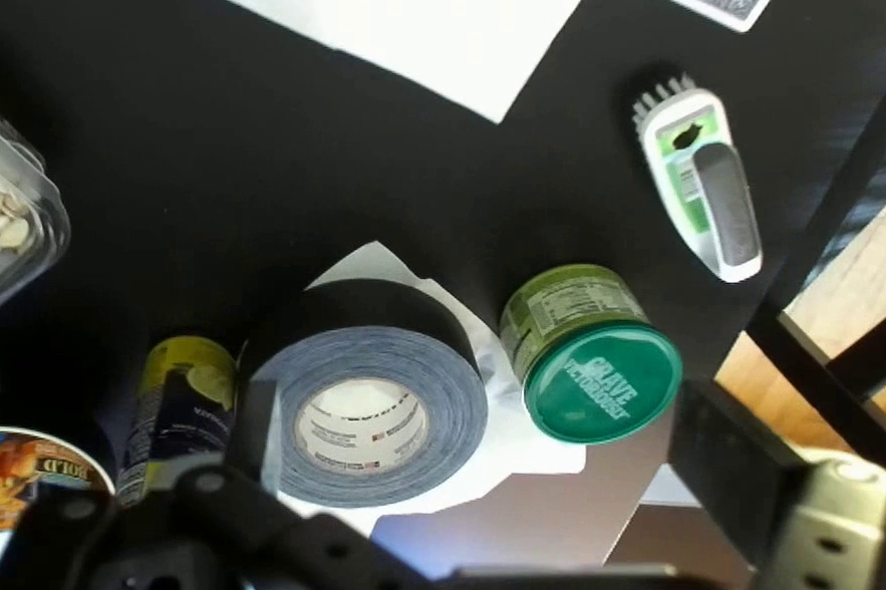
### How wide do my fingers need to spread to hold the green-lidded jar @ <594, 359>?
7.7 cm

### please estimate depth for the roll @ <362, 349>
40.7 cm

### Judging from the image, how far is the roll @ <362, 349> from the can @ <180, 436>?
10.8 cm

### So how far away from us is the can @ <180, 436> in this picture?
38.1 cm

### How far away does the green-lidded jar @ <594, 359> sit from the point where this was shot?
38.7 cm

